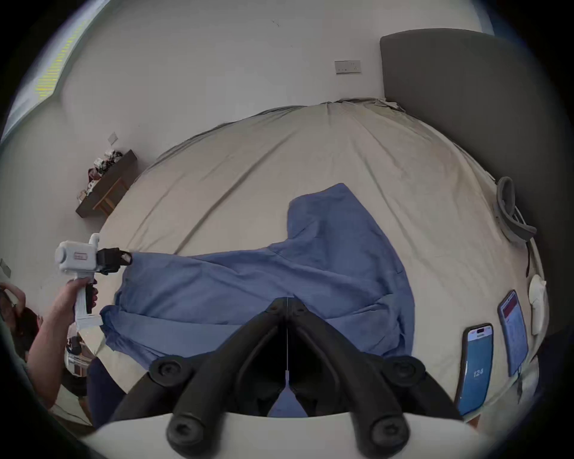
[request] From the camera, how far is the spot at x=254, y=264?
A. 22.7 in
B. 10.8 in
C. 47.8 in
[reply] B
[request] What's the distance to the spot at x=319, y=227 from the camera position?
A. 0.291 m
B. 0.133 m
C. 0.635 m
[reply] A
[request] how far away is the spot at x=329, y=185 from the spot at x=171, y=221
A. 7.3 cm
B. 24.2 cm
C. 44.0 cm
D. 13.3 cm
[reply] C
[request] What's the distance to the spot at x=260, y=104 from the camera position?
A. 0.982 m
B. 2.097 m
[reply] A
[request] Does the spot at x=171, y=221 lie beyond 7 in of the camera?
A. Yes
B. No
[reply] A
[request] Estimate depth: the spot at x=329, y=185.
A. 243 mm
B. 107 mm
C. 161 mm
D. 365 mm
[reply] D
